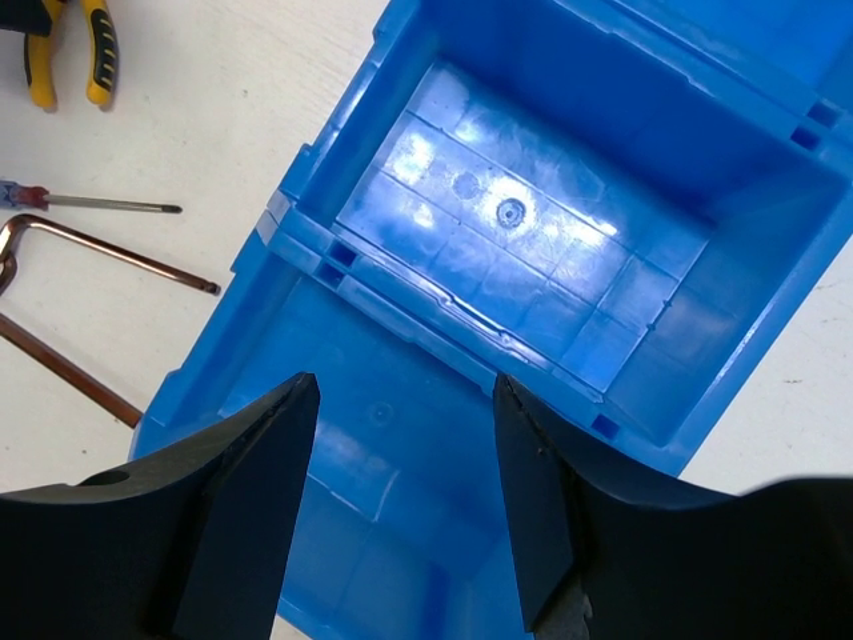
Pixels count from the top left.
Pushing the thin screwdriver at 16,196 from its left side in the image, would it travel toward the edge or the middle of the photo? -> The middle
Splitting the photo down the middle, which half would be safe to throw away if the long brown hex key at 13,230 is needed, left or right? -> Right
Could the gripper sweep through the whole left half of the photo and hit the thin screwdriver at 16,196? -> Yes
